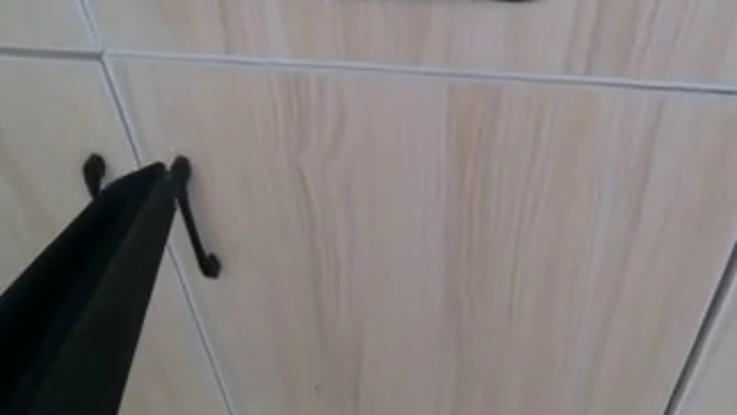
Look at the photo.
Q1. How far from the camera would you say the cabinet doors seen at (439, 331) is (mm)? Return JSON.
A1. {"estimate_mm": 598}

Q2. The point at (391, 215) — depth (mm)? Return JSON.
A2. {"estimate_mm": 502}

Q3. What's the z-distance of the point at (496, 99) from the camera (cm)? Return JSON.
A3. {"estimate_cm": 41.7}

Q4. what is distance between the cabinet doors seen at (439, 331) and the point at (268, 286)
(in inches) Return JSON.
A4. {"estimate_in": 5.5}

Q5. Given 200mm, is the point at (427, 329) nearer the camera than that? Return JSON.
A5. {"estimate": false}

